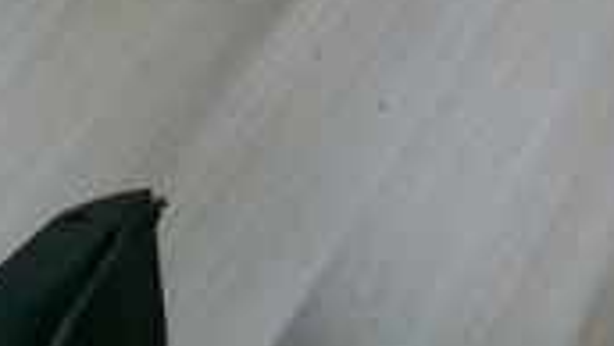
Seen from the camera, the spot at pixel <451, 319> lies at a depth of 4.7 inches.
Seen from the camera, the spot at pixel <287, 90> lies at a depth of 5.7 inches.
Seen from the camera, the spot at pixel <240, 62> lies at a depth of 5.9 inches.
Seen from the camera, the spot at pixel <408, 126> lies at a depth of 5.3 inches.
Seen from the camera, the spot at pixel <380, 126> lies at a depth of 5.4 inches.
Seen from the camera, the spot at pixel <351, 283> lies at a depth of 5.0 inches.
